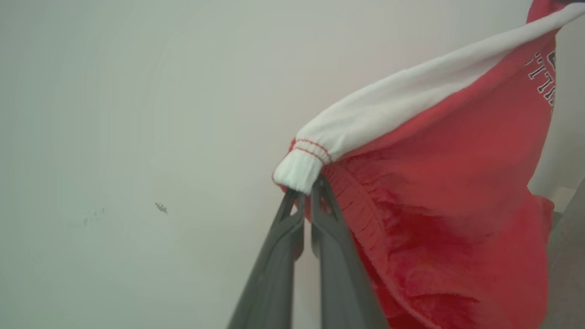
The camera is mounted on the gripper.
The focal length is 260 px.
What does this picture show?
A red and white garment hangs by its cuff at the tips of a grey gripper, in front of a pale wall.
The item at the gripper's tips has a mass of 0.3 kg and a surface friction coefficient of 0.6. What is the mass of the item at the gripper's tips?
0.3 kg
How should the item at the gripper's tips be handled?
Keep hold of it near the cuff and move slowly so the soft cloth doesn't snag or stretch.
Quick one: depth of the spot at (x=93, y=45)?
0.157 metres, roughly.
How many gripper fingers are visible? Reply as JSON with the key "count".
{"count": 2}
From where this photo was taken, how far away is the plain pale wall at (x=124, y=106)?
0.167 metres or so.
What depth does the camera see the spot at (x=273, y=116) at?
Maybe 0.209 metres.
